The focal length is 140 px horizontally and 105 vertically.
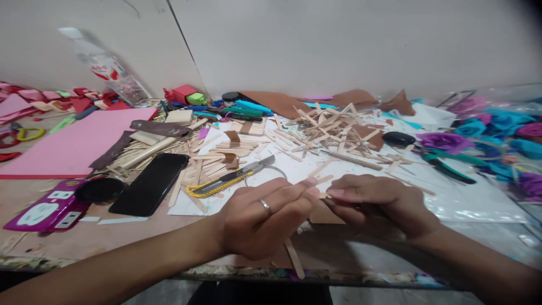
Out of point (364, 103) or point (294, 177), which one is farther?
point (364, 103)

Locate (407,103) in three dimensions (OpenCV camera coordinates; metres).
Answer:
(0.400, -0.191, 0.380)

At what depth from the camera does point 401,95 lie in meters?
0.39

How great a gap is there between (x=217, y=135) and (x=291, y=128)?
8.04 inches

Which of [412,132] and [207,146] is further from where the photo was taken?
[412,132]

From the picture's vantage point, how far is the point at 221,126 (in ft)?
1.26

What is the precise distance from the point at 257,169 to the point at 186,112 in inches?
13.85

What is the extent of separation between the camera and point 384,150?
33.0 centimetres

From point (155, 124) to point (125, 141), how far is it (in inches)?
3.44

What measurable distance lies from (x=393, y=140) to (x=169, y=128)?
57.7 cm

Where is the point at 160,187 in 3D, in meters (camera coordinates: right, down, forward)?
(-0.201, 0.083, 0.259)

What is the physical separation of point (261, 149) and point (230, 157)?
8.0 cm

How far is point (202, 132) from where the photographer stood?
37.3cm

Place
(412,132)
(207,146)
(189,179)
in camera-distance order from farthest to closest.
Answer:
(412,132) > (207,146) > (189,179)

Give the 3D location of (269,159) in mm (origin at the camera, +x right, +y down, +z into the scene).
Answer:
(8, 14, 294)

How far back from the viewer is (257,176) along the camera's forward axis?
0.28 m

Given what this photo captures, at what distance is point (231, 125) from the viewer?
37.8cm

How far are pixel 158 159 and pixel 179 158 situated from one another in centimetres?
4.7

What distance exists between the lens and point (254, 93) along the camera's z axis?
424 mm

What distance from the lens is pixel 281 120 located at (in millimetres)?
399

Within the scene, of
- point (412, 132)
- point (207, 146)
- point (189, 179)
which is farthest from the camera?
point (412, 132)

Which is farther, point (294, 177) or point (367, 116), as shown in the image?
point (367, 116)

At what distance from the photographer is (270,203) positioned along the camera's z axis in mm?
111
